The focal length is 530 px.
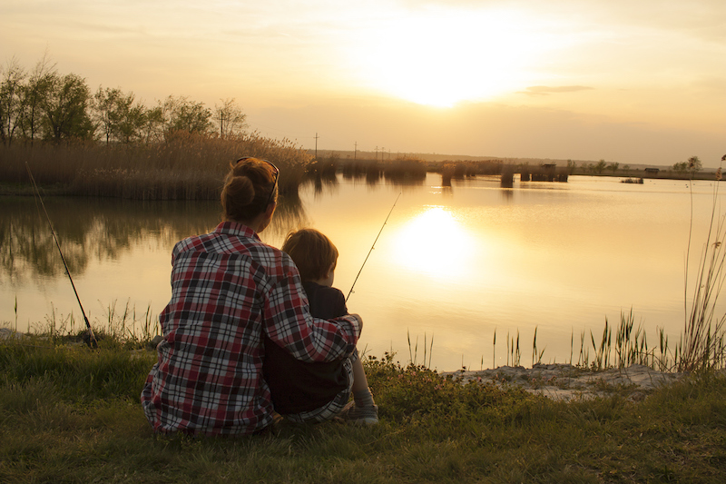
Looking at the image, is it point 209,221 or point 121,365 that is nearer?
point 121,365

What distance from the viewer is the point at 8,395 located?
2.54 metres

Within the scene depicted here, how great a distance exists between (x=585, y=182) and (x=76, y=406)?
134ft

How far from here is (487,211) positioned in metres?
16.2

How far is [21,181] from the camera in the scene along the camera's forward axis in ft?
53.7

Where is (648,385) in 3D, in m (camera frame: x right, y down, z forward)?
(1.78, 0.90, 3.29)

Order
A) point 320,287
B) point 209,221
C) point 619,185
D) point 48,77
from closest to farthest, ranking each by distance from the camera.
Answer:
1. point 320,287
2. point 209,221
3. point 48,77
4. point 619,185

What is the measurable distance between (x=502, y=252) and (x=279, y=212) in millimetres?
6911

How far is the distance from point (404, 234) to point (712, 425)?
924cm

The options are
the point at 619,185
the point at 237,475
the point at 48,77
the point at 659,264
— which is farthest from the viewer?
the point at 619,185

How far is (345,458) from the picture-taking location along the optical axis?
217 cm

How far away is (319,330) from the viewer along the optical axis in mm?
2117

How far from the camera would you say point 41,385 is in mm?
2734

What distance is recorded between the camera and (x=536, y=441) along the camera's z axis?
2324mm

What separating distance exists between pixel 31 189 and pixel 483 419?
16972mm

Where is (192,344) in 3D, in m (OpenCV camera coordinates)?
(-0.66, 0.40, 2.05)

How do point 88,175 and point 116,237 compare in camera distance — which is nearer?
point 116,237

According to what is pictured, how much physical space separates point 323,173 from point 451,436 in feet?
96.9

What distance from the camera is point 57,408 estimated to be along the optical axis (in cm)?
248

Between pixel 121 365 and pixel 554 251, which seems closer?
pixel 121 365

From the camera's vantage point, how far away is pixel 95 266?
7684 mm

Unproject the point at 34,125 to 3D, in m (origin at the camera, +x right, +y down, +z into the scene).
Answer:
(-14.73, -5.20, 23.61)

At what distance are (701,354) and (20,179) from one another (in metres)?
18.3
